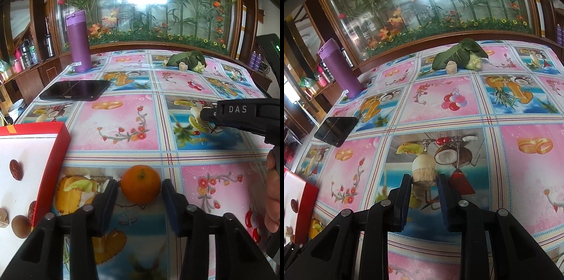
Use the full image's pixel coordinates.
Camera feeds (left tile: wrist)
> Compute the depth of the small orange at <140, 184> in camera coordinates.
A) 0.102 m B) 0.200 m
A) 0.102 m
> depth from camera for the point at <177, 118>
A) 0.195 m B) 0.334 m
A) 0.195 m
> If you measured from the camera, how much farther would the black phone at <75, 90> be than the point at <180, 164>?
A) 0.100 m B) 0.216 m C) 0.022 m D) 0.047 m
A) 0.100 m
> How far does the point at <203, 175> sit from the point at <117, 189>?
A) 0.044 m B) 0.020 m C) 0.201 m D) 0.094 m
D) 0.094 m
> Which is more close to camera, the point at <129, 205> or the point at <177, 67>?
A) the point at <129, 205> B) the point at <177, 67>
A) the point at <129, 205>
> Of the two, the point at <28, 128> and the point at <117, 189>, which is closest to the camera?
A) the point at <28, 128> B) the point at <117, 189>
B) the point at <117, 189>
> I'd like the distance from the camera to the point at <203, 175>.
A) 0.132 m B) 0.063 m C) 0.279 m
A) 0.132 m
